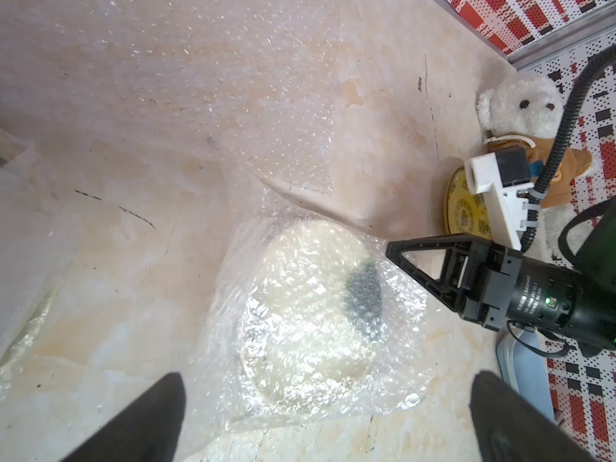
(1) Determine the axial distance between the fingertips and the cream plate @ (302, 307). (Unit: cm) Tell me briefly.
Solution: About 14.1 cm.
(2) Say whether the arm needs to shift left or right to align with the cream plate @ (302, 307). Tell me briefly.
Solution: Left.
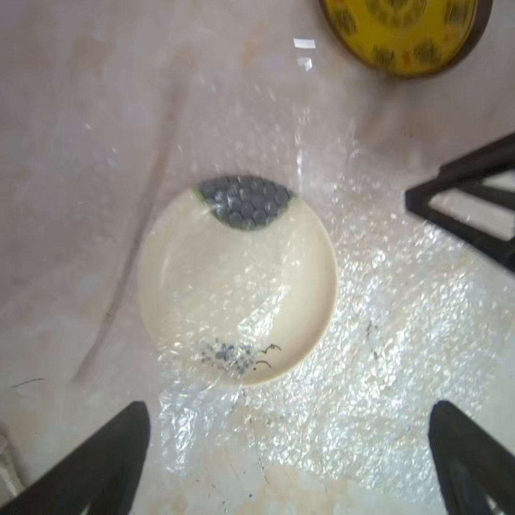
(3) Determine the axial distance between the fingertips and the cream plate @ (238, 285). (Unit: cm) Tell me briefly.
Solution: About 13.9 cm.
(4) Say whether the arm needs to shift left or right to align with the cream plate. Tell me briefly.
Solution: Left.
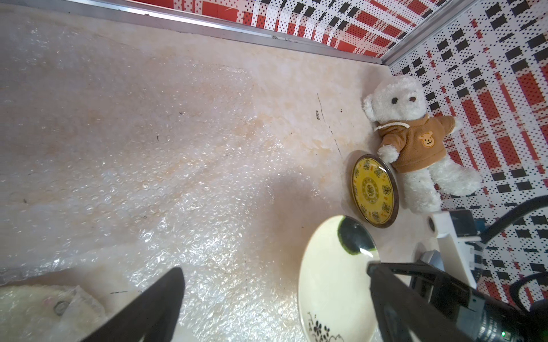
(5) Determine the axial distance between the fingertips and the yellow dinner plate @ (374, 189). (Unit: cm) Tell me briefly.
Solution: About 30.8 cm.
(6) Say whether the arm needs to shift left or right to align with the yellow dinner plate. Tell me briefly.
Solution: Right.
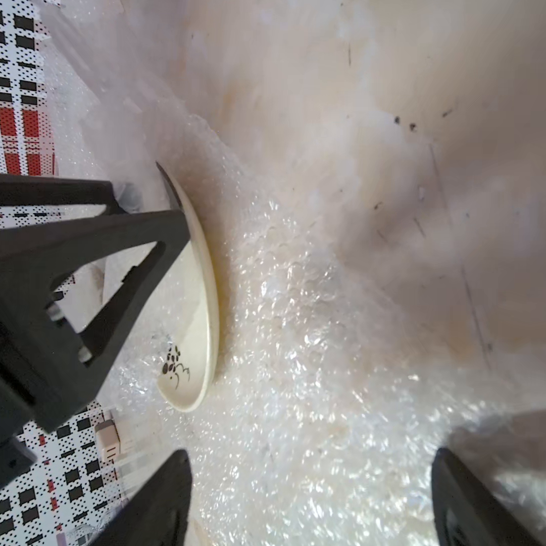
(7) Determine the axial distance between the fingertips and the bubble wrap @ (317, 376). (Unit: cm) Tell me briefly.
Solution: About 4.6 cm.
